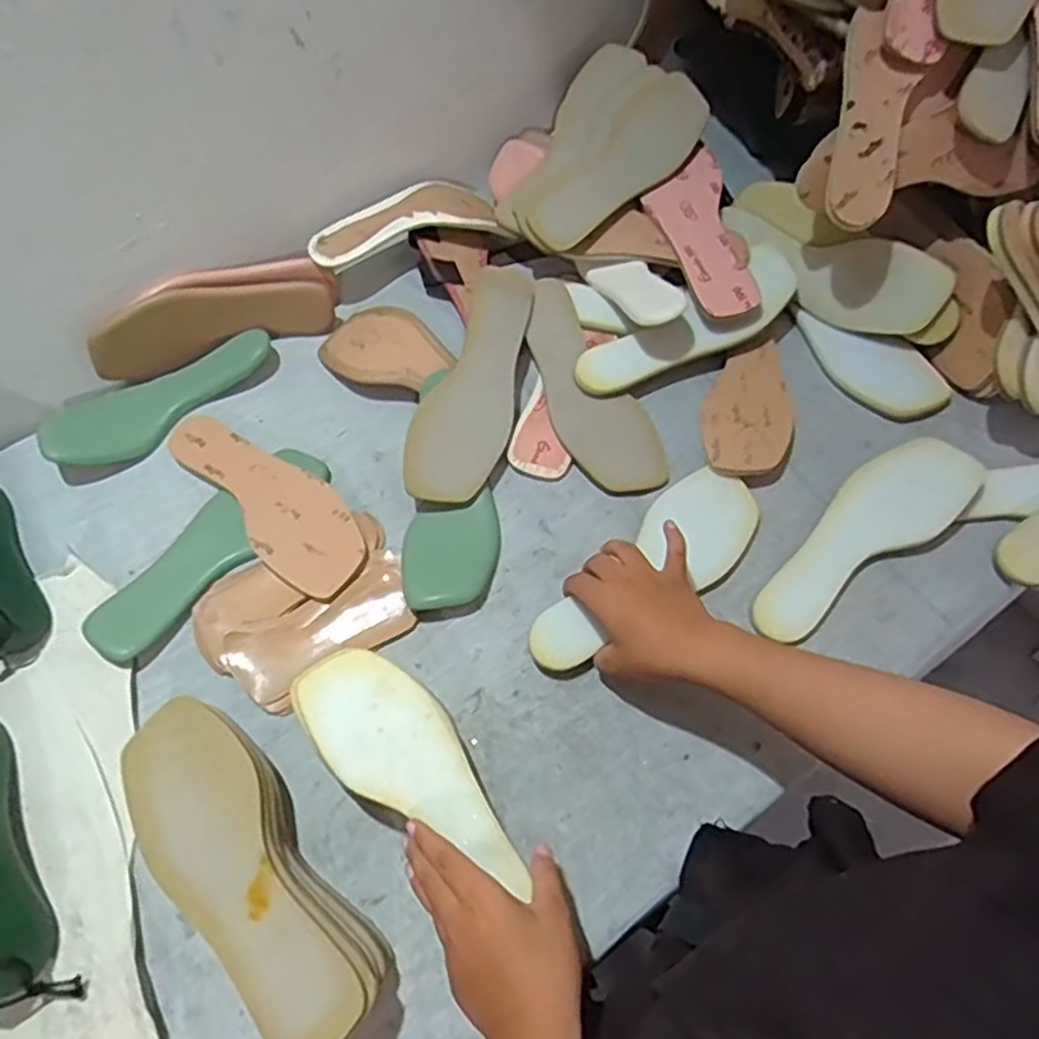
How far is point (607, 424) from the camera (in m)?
0.708
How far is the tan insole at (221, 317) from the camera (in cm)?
74.5
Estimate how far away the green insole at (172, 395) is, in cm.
72.8
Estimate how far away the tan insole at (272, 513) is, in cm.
68.1
